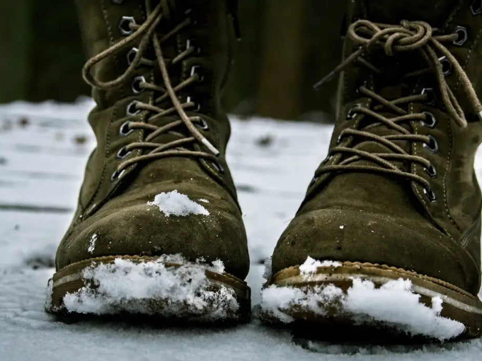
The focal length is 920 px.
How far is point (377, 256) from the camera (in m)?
0.447
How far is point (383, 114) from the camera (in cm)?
52.1
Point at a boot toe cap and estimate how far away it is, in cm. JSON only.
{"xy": [376, 244], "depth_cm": 45.1}
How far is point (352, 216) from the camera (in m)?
0.465
